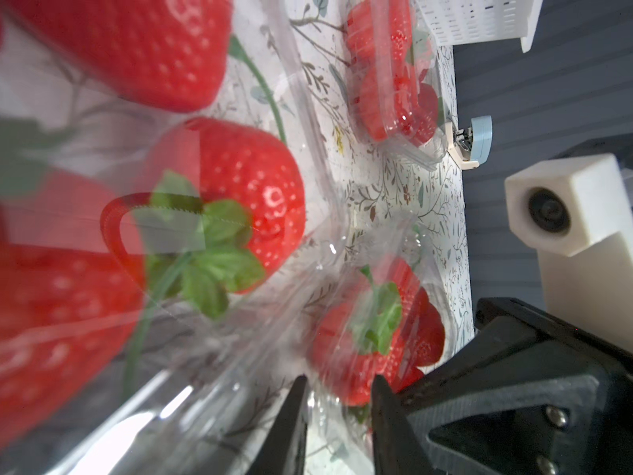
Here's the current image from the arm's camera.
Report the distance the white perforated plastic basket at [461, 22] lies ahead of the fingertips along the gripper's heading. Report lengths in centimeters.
The forward offset of the white perforated plastic basket at [461, 22] from the gripper's fingertips along the approach axis is 23.6 centimeters.
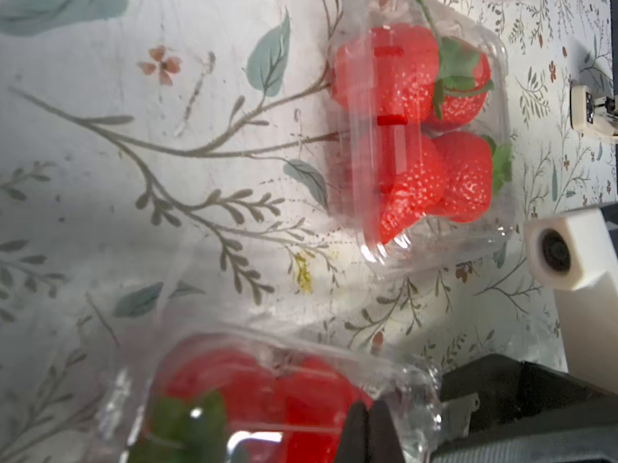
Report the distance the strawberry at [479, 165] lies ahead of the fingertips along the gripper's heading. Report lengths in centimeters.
The forward offset of the strawberry at [479, 165] from the gripper's fingertips along the approach axis is 9.3 centimeters.
